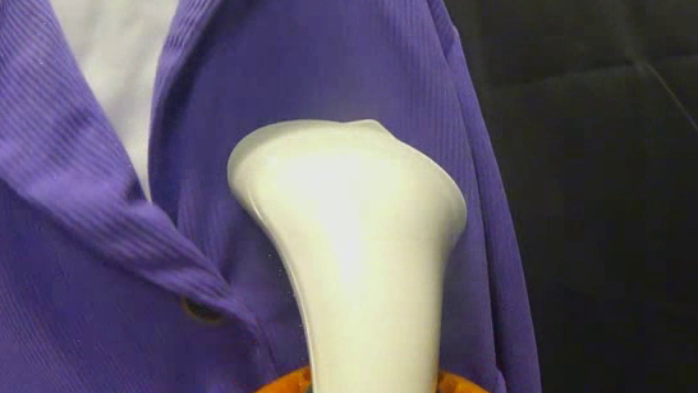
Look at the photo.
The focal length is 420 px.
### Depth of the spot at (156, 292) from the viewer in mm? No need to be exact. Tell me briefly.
Close to 134 mm.

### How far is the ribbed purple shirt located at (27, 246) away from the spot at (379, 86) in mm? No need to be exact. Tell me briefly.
Somewhere around 157 mm.

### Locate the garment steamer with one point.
(359, 270)

